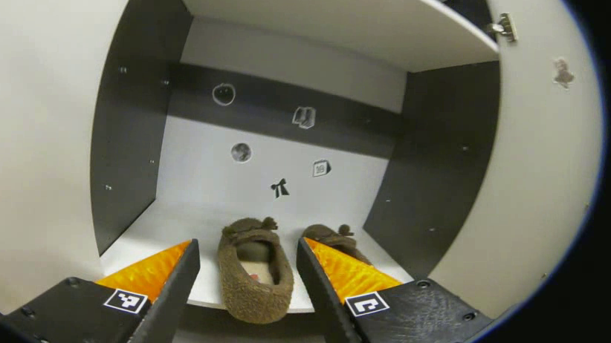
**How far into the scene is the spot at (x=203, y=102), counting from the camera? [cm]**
37 cm

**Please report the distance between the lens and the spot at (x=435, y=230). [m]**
0.35 m

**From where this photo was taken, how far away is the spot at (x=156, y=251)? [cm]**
28 cm

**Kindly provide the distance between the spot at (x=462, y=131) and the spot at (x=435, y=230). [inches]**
7 in

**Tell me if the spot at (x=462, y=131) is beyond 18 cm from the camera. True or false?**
true

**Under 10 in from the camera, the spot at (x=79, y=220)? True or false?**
true

